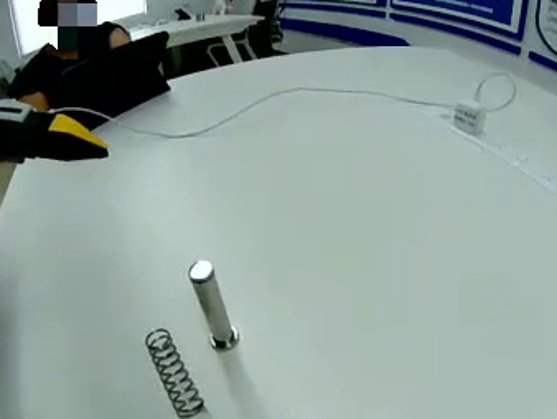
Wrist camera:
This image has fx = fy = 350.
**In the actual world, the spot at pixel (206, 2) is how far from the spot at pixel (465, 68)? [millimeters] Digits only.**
4251

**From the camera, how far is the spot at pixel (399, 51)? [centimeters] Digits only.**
84.6

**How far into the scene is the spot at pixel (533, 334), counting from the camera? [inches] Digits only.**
6.5

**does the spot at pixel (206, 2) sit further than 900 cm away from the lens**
no

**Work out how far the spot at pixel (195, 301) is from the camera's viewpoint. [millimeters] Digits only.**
210

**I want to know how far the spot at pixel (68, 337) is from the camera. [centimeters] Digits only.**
19.1

